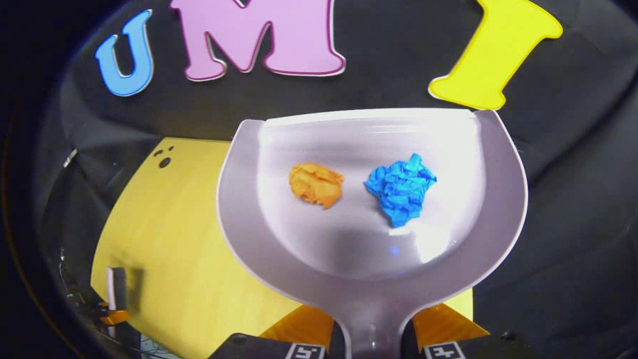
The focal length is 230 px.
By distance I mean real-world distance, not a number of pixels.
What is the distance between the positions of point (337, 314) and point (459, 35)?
0.397 metres

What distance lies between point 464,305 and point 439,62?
1.751ft

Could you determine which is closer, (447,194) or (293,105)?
(447,194)

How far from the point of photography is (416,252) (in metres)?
0.128

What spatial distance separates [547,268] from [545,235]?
0.430 feet

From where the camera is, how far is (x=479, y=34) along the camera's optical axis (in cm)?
20.5

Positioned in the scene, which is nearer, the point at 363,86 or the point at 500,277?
the point at 363,86

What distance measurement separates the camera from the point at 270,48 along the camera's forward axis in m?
0.335

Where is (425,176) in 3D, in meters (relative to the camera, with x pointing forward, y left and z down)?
(0.143, -0.073, -0.003)

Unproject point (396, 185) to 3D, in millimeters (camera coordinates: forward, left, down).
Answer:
(144, -51, 5)

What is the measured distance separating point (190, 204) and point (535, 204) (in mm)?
1058

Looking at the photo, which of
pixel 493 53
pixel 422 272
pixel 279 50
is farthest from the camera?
pixel 279 50

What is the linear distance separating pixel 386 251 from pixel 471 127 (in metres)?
0.120

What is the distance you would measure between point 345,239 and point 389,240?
0.098 feet

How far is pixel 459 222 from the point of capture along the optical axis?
12.5cm

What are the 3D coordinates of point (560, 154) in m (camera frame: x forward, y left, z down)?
(0.324, -0.598, -0.089)

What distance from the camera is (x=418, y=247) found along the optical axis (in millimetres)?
130

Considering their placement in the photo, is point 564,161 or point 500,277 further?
point 500,277

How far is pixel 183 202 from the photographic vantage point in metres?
0.569

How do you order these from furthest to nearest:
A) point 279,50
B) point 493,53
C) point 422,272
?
1. point 279,50
2. point 493,53
3. point 422,272

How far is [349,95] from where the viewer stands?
0.406 meters

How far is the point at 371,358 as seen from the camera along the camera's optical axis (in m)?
0.066

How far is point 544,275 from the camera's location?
39.2cm
